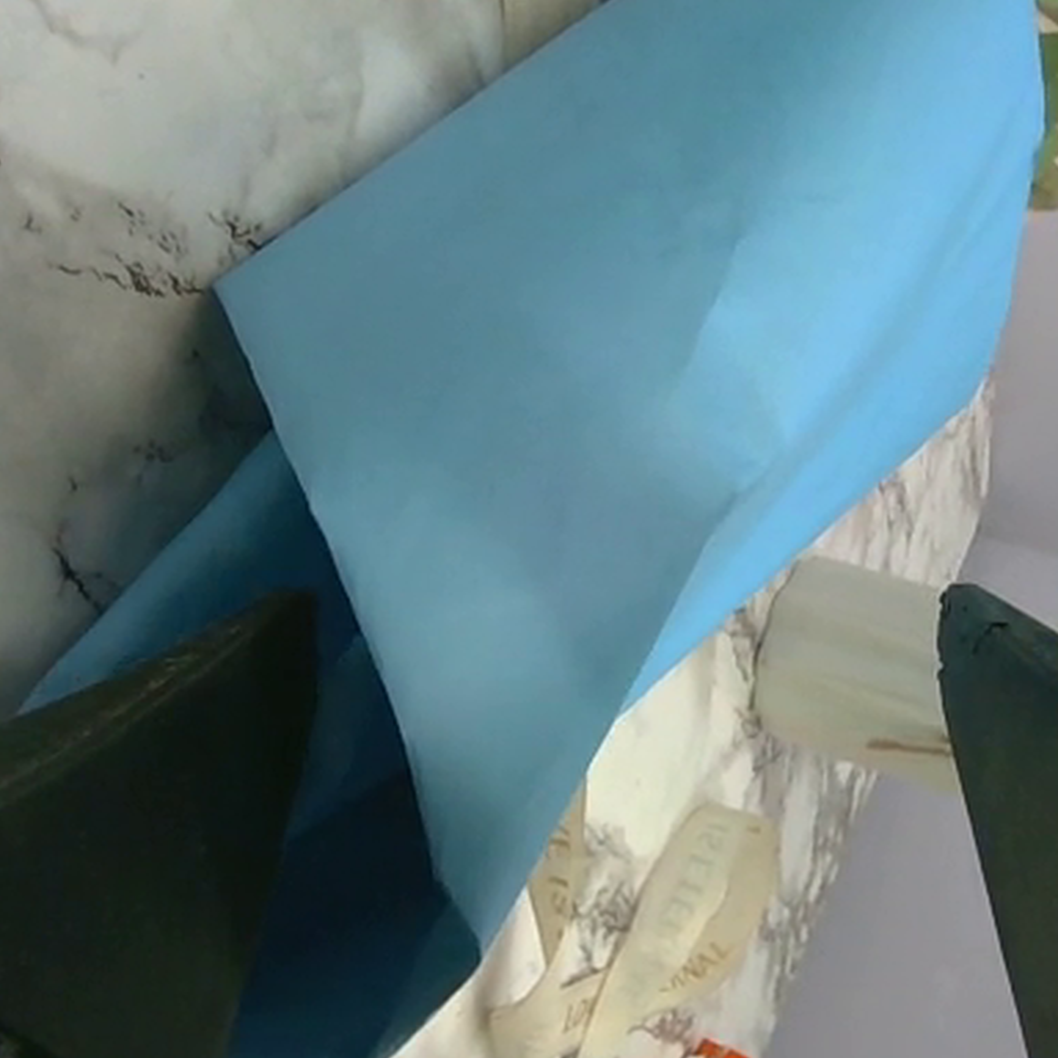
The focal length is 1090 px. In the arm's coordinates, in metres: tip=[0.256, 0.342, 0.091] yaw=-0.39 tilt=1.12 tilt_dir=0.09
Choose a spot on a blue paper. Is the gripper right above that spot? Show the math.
Blue paper: pixel (624, 329)
Going straight down, the gripper lands at: (229, 493)
Offset right in the image ≈ 0.015 m
Offset up in the image ≈ 0.034 m
Image right, in the arm's axes = (cos(yaw), sin(yaw)) = (cos(-0.39), sin(-0.39)) = (0.925, -0.380)
Image up, in the arm's axes = (-sin(yaw), cos(yaw)) = (0.380, 0.925)
Move = offset right · image right + offset up · image up = 0.015 · (0.925, -0.380) + 0.034 · (0.380, 0.925) = (0.027, 0.026) m
Target = tip + move = (0.256, 0.342) + (0.027, 0.026) = (0.283, 0.368) m
Length of the move = √(0.027² + 0.026²) = 0.037 m
Lined up (within 0.02 m)? 0.037 ≥ 0.02, so no
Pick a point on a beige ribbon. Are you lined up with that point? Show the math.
Beige ribbon: pixel (703, 899)
Going straight down, the gripper lands at: (229, 493)
Offset right in the image ≈ 0.168 m
Offset up in the image ≈ -0.251 m
Image right, in the arm's axes = (cos(yaw), sin(yaw)) = (cos(-0.39), sin(-0.39)) = (0.925, -0.380)
Image up, in the arm's axes = (-sin(yaw), cos(yaw)) = (0.380, 0.925)
Move = offset right · image right + offset up · image up = 0.168 · (0.925, -0.380) + (-0.251) · (0.380, 0.925) = (0.060, -0.296) m
Target = tip + move = (0.256, 0.342) + (0.060, -0.296) = (0.316, 0.046) m
Length of the move = √(0.060² + (-0.296)²) = 0.302 m
Lined up (within 0.02 m)? 0.302 ≥ 0.02, so no
